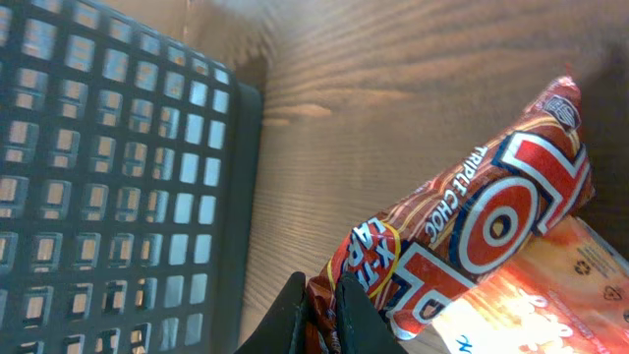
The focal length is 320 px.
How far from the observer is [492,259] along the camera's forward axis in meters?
0.085

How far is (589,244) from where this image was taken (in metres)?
0.094

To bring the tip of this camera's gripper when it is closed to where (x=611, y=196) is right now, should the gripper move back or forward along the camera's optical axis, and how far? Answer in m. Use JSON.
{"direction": "forward", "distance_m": 0.025}

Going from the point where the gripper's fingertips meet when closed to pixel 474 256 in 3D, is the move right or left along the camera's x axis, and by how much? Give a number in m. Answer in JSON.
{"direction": "right", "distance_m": 0.042}

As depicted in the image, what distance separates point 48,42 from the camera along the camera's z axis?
8.45 inches

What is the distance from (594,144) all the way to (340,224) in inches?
5.87

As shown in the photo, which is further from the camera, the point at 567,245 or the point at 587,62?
the point at 587,62

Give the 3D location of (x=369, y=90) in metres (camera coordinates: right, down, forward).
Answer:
(0.037, -0.061, 0.227)

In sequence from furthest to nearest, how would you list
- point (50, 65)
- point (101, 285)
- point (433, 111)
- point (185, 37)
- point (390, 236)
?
point (185, 37) → point (101, 285) → point (50, 65) → point (433, 111) → point (390, 236)

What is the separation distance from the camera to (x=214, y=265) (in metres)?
0.303

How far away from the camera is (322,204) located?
9.83 inches

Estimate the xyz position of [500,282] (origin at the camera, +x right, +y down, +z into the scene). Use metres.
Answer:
(0.060, 0.034, 0.103)

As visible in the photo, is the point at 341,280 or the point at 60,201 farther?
the point at 60,201

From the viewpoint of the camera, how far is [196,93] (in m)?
0.290

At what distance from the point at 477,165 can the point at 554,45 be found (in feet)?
0.329

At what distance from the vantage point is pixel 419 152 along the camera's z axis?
7.43 inches

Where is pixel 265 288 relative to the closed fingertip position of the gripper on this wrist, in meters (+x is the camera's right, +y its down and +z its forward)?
(-0.046, 0.070, 0.201)

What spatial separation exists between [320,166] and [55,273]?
20.0cm

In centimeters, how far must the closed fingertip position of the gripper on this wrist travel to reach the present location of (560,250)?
7.6

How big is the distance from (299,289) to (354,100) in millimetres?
182

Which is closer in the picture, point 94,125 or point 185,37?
point 94,125

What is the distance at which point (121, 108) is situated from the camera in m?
0.245

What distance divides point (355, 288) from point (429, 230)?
0.93 inches

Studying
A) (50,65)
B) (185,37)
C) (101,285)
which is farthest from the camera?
(185,37)

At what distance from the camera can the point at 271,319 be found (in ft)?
0.215

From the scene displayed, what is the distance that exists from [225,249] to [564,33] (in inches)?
11.66

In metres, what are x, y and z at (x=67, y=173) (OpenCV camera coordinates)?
(-0.174, -0.002, 0.220)
